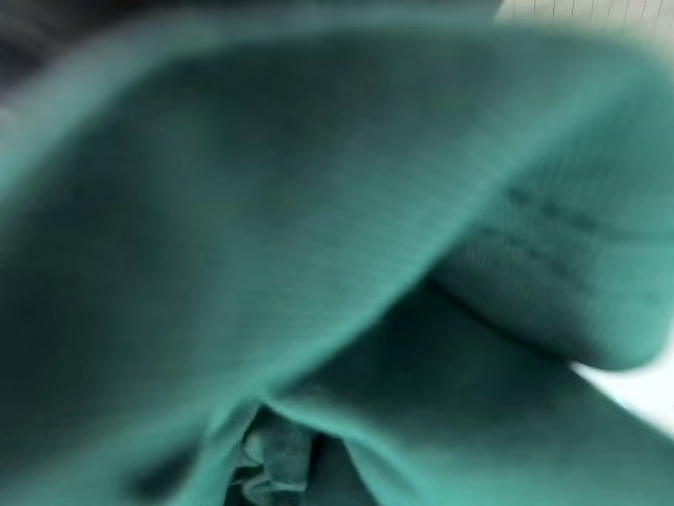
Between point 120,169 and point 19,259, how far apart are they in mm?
24

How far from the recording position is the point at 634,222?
0.238ft

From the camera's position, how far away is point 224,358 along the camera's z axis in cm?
7.2

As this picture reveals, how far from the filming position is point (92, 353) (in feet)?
0.20

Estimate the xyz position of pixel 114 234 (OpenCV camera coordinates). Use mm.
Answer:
(-40, -7, 65)

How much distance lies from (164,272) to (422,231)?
0.180 feet

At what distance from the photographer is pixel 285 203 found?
6.6 centimetres

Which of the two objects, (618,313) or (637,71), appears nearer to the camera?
(637,71)

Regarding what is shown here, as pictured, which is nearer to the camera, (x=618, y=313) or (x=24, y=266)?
(x=24, y=266)

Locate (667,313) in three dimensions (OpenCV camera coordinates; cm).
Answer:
(8.4, 1.1, 7.9)

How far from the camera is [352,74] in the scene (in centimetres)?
6.3

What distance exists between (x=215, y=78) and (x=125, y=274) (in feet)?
0.14

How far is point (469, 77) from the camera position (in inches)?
2.49

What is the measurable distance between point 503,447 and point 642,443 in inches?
1.35

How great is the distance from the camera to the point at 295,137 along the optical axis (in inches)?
2.52

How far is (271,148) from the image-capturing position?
6.4 cm

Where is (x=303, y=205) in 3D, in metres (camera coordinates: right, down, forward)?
(-0.003, -0.013, 0.066)

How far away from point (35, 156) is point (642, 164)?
4.69 inches

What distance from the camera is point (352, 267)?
7.2 centimetres
